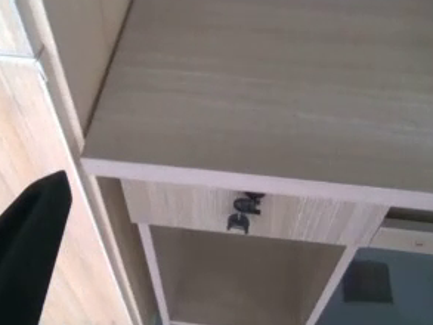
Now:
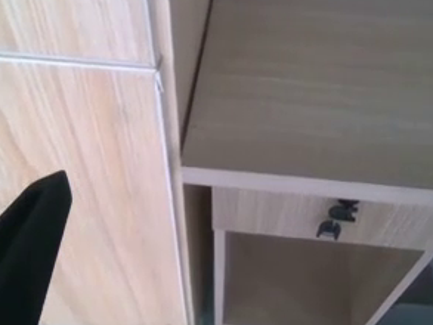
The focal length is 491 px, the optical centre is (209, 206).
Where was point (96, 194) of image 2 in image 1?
[10, 186]
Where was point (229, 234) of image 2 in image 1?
[152, 227]
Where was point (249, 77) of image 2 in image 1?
[160, 70]
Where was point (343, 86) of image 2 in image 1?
[253, 80]
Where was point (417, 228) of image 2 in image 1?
[328, 222]
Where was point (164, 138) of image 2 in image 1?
[61, 128]
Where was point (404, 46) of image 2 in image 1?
[320, 41]
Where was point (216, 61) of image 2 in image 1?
[130, 54]
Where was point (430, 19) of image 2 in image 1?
[350, 15]
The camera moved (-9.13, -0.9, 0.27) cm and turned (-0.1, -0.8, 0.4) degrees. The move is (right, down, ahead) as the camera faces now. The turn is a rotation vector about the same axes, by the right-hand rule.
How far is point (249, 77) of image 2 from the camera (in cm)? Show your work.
Same point in image 1: (160, 70)
Lens distortion: small
With the camera's turn undone = (160, 70) rotated by (0.1, 0.8, -0.4) degrees = (166, 70)
Shift in x = 166 − 249 = -83 px
Pixels from centre = 166 − 209 = -43 px
Depth = (focal length × move right − pixels from centre × move ahead) / shift = (491 × (-9.13) − (-43) × 0.27) / (-83) = (-4482.83 − (-11.61)) / (-83) = -4471.22 / (-83) = 53.9 cm
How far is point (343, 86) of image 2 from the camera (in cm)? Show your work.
Same point in image 1: (253, 80)
Lens distortion: small
With the camera's turn undone = (253, 80) rotated by (0.1, 0.8, -0.4) degrees = (259, 79)
Shift in x = 259 − 343 = -84 px
Pixels from centre = 259 − 209 = 50 px
Depth = (focal length × move right − pixels from centre × move ahead) / shift = (491 × (-9.13) − 50 × 0.27) / (-84) = (-4482.83 − 13.5) / (-84) = -4496.33 / (-84) = 53.5 cm
